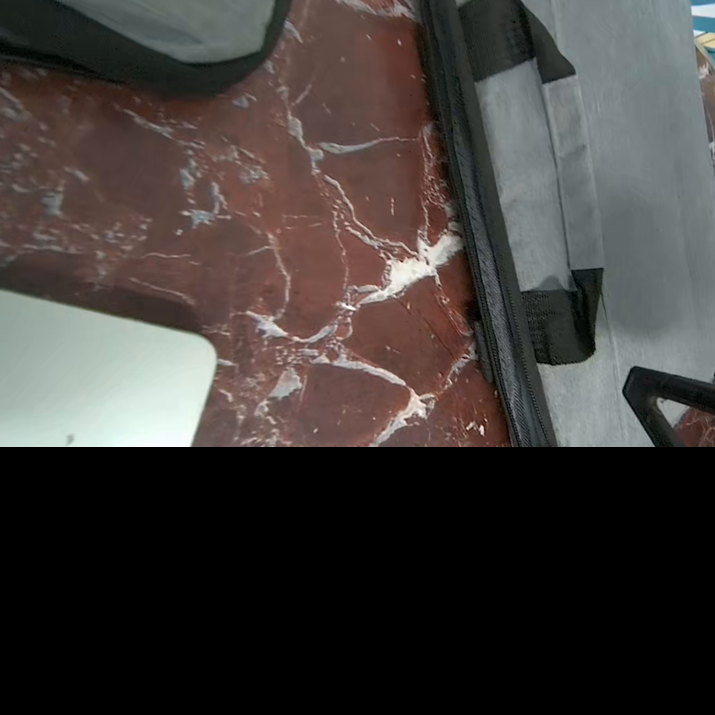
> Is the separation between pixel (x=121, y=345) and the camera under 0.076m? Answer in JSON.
{"value": false}
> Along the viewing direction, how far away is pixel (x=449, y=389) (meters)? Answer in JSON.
{"value_m": 0.250}
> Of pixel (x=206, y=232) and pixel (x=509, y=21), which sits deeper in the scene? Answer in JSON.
{"value": "pixel (x=509, y=21)"}
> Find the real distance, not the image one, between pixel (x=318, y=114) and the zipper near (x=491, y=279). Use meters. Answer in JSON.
{"value_m": 0.117}
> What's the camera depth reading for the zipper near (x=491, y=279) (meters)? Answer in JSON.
{"value_m": 0.237}
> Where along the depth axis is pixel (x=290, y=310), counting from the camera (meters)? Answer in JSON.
{"value_m": 0.209}
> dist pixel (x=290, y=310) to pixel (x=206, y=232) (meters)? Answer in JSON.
{"value_m": 0.046}
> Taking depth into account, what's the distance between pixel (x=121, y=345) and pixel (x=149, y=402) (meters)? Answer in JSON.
{"value_m": 0.021}
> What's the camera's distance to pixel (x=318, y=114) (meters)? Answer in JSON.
{"value_m": 0.224}
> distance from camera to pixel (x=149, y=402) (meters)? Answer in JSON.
{"value_m": 0.170}
